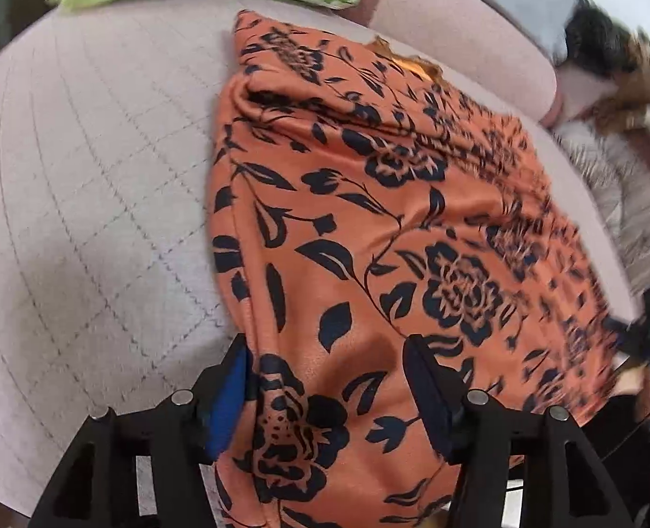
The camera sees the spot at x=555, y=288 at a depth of 0.245 m.
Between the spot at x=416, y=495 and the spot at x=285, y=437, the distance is 0.077 m.
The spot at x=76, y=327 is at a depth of 0.095 m.
